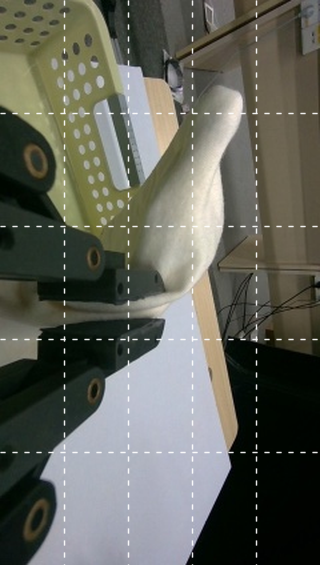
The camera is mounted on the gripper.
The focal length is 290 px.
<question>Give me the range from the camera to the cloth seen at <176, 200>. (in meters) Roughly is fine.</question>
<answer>0.10 m</answer>
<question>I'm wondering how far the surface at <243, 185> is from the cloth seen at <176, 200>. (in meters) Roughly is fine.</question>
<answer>2.35 m</answer>
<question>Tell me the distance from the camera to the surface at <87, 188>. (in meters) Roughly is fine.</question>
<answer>0.31 m</answer>
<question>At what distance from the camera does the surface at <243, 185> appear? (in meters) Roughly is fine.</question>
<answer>2.25 m</answer>
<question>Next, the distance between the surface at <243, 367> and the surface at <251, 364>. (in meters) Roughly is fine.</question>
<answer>0.05 m</answer>
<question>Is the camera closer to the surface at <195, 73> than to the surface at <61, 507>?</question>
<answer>no</answer>
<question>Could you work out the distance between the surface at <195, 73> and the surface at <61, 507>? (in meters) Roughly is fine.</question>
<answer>2.02 m</answer>
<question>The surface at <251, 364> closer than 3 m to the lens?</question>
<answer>yes</answer>
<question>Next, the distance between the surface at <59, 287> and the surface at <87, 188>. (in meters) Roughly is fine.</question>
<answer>0.26 m</answer>
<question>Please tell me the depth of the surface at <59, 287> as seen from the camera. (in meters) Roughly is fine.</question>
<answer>0.08 m</answer>
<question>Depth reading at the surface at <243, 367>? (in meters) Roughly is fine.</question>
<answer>1.61 m</answer>
